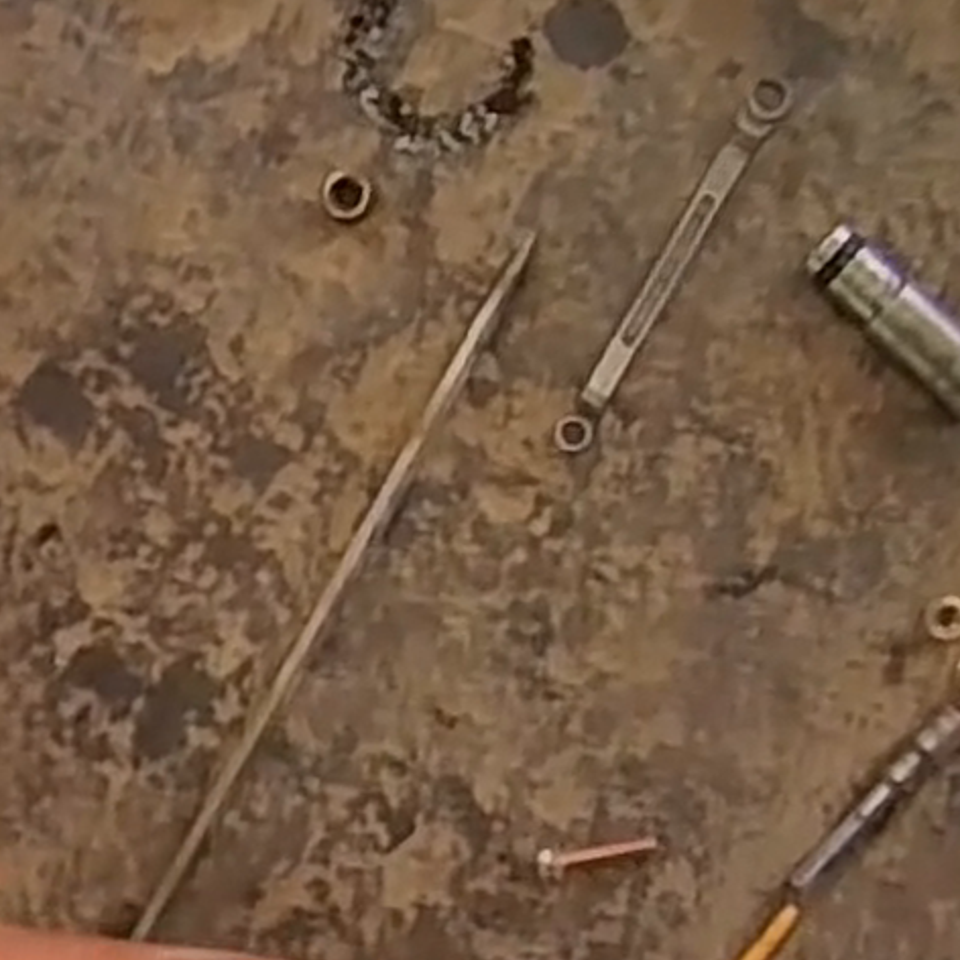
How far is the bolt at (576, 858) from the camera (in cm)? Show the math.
Edge pixels: (535, 864), (655, 850)
Actual size: about 4.2 cm
Apparent size = sqrt((655 - 535)^2 + (864 - 850)^2) = 121 px
Focal length: about 1560 px
Depth = focal length * actual size / apparent size = 1560 * 4.2 / 121 = 54.1 cm
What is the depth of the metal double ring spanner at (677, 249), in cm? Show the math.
Edge pixels: (780, 82), (560, 452)
Actual size: about 14.6 cm
Apparent size = sqrt((780 - 560)^2 + (452 - 82)^2) = 430 px
Depth = focal length * actual size / apparent size = 1560 * 14.6 / 430 = 53.0 cm
